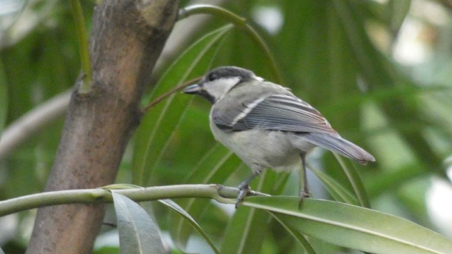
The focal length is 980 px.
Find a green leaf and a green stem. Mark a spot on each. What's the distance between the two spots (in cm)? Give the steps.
Green leaf: at (171, 105), depth ≈ 60.0 cm
Green stem: at (238, 24), depth ≈ 58.0 cm
Offset across the image ≈ 6.2 cm
Depth offset = 60.0 − 58.0 = 2.0 cm
Total distance = √(offset across the image² + depth offset²) = √(6.2² + 2.0²) = 6.5 cm
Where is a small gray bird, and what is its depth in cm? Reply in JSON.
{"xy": [267, 123], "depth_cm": 61.2}
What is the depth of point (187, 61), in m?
0.61
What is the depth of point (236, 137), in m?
0.61
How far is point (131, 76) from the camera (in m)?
0.53
